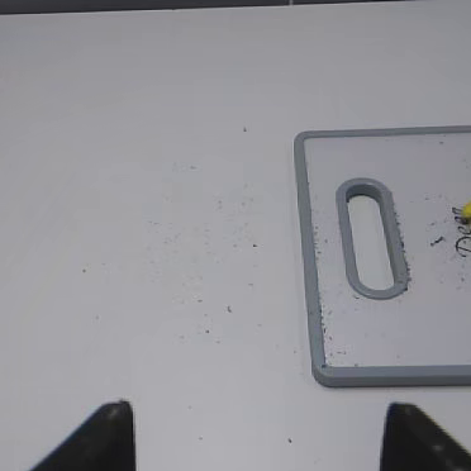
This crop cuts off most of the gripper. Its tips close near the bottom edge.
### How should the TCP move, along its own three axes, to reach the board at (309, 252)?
right: 39 mm, down: 56 mm, forward: 306 mm

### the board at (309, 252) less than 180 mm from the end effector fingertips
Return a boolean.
false

